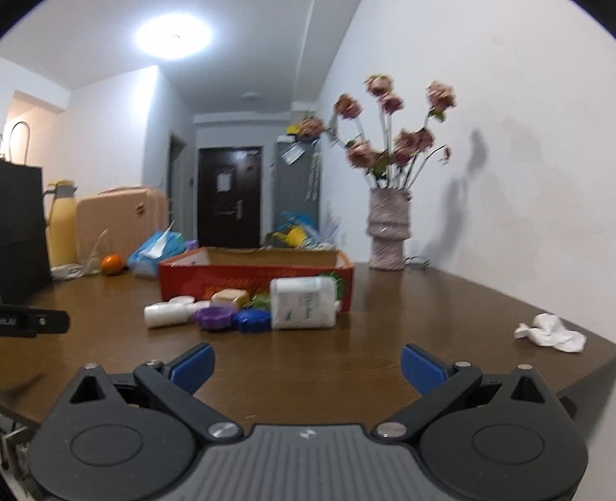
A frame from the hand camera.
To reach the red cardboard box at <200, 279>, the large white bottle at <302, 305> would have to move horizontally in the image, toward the left.
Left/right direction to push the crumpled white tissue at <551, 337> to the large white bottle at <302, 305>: left.
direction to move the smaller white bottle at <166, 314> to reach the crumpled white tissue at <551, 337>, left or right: right
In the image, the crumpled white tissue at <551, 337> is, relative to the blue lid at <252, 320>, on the right.
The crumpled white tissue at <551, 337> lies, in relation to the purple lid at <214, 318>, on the right side of it in the image.
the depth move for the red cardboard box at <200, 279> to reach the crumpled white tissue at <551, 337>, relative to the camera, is closer
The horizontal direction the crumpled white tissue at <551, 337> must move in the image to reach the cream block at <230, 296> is left.
